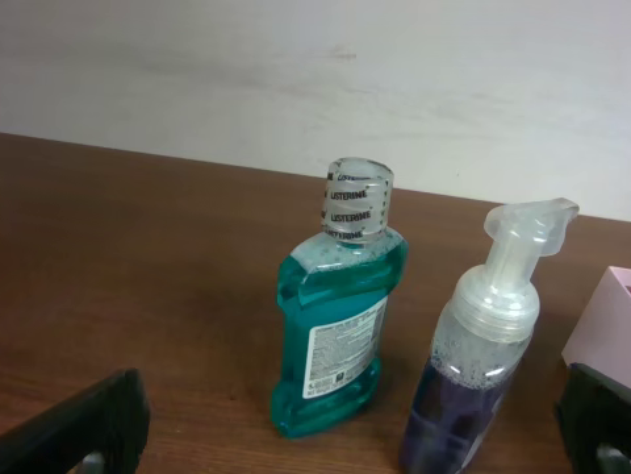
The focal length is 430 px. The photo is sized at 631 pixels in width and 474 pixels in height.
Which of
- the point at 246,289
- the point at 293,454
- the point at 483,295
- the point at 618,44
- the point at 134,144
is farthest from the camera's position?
the point at 134,144

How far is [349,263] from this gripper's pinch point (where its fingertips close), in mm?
112

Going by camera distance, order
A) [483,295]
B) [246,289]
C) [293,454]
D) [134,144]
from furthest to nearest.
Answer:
1. [134,144]
2. [246,289]
3. [293,454]
4. [483,295]

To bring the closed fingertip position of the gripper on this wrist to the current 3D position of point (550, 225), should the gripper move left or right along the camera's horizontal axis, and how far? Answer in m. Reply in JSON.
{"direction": "right", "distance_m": 0.096}

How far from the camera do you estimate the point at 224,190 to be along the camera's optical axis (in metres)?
0.564

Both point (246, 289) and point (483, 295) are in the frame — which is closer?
point (483, 295)

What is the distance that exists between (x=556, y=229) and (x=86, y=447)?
18.6 centimetres

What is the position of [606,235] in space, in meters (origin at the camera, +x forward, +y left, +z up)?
(0.548, -0.401, 0.003)

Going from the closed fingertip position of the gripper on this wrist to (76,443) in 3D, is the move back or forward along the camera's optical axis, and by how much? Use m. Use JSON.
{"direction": "back", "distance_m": 0.018}

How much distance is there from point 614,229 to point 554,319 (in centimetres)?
28.2

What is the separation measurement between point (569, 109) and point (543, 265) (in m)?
0.221

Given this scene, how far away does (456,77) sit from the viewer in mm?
533

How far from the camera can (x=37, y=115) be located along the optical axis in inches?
25.21

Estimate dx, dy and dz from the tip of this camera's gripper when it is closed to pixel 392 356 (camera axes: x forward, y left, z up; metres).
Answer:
(0.238, -0.053, -0.060)

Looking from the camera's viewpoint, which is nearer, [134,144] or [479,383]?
[479,383]

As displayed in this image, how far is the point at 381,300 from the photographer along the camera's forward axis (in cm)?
23.0

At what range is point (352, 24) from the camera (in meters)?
0.522

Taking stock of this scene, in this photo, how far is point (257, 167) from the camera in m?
0.634

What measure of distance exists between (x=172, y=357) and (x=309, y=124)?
37.6 cm

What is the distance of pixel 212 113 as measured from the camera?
603 mm

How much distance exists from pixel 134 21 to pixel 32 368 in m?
0.442

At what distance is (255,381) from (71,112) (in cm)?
52.1

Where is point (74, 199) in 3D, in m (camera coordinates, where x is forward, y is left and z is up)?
(0.509, 0.271, 0.042)

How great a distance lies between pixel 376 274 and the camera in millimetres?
214

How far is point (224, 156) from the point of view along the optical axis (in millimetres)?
632

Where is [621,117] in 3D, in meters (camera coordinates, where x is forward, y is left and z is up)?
(0.525, -0.405, 0.158)
